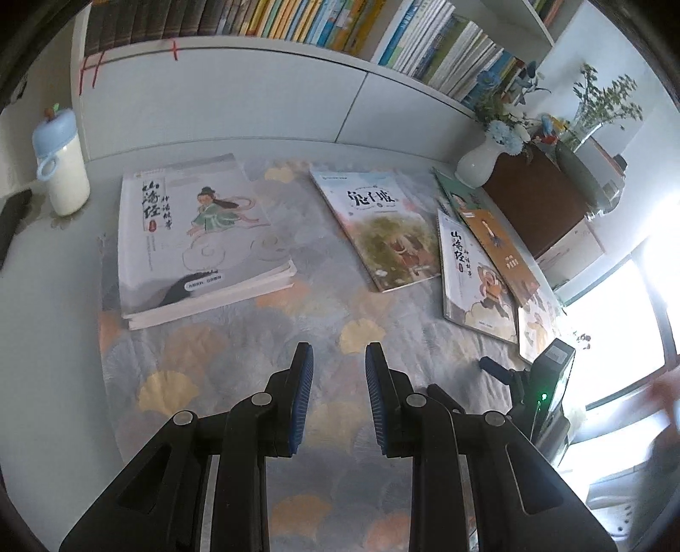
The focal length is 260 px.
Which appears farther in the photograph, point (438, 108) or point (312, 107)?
point (438, 108)

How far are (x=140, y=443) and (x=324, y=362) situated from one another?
18.0cm

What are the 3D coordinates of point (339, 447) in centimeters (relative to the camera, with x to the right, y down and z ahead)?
(0.2, 13.9, 19.2)

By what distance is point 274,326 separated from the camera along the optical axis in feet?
0.754

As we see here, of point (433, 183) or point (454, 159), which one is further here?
point (454, 159)

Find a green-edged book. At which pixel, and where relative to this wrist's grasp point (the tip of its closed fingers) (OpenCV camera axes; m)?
(449, 191), offset (0.252, -0.239, 0.392)

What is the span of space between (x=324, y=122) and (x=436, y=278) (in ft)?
1.131

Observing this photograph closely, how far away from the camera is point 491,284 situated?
0.380m

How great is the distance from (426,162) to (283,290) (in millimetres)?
538

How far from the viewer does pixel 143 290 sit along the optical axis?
18.3 cm

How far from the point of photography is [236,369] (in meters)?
0.197

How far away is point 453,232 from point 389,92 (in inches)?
11.73

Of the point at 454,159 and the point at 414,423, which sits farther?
the point at 454,159

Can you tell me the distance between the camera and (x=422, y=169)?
1.792 feet

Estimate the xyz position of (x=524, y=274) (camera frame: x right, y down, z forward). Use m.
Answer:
(0.398, -0.019, 0.454)

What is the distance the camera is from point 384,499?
0.174m

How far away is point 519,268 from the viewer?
45.6 centimetres

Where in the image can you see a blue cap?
(55,133)

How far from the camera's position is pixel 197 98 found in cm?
28.0
